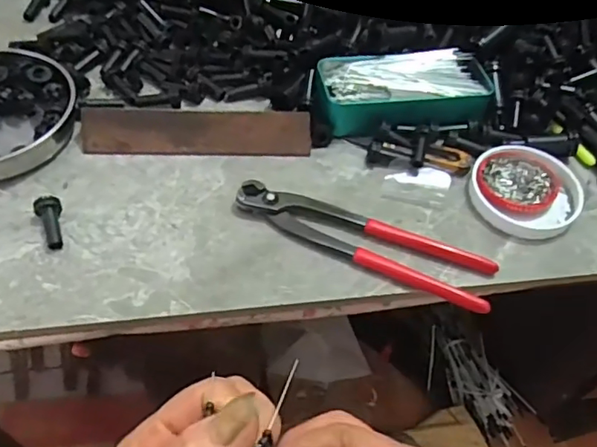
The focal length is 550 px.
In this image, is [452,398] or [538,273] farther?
[452,398]

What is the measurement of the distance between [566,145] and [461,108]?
9.9 centimetres

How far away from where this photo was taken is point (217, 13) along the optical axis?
573 millimetres

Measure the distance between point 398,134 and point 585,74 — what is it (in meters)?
0.215

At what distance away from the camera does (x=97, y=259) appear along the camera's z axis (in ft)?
1.307

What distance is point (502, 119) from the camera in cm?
50.0

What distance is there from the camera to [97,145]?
46.6cm

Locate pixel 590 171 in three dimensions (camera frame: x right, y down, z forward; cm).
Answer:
(26.2, -4.6, 48.0)

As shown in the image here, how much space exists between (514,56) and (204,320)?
0.388 m

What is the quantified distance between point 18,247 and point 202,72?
22.5cm

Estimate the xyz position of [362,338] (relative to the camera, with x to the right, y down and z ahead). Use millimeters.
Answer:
(141, 254, 1205)

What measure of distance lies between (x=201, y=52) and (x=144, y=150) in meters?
0.127

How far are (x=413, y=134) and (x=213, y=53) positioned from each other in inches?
8.18

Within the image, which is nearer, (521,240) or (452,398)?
(521,240)

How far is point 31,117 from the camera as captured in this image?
0.489 meters

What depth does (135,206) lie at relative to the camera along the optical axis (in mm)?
429

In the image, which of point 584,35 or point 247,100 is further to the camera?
point 584,35

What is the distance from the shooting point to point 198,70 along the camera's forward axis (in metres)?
0.520

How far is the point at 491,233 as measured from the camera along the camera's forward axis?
1.420ft

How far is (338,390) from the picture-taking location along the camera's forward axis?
45.54 inches

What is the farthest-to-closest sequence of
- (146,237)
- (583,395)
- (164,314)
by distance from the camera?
1. (583,395)
2. (146,237)
3. (164,314)

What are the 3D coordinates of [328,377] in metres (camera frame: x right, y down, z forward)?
(0.064, 0.323, 1.153)

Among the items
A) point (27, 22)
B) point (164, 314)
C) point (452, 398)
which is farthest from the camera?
point (452, 398)
